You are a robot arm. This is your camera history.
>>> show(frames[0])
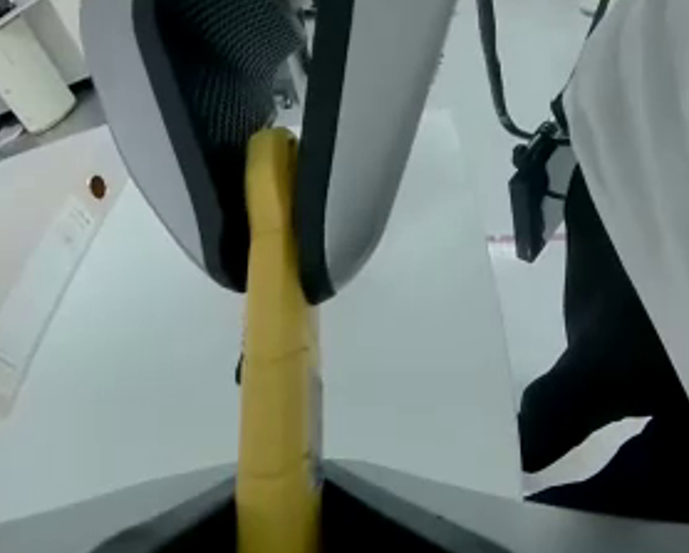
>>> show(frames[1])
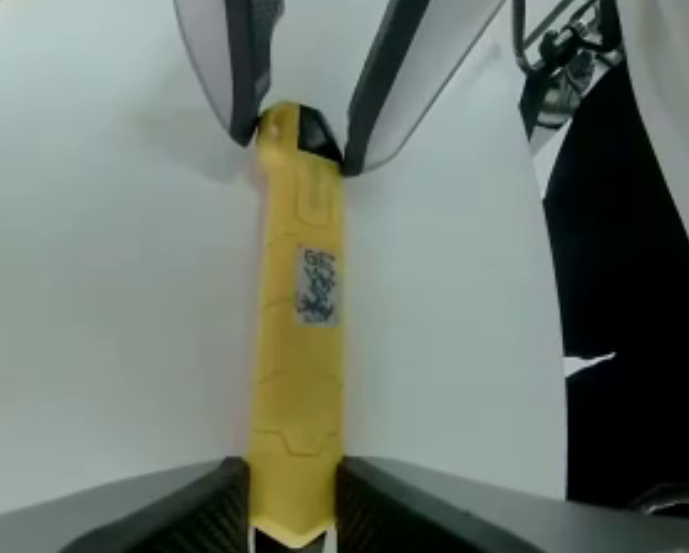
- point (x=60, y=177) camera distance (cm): 12.5
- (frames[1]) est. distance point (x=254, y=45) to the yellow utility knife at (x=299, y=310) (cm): 8.1
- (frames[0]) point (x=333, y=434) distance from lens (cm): 19.2
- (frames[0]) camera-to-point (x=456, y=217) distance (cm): 26.7
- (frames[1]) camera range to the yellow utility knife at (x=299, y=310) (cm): 10.6
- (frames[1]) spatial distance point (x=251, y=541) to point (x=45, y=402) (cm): 7.9
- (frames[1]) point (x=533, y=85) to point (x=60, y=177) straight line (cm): 28.0
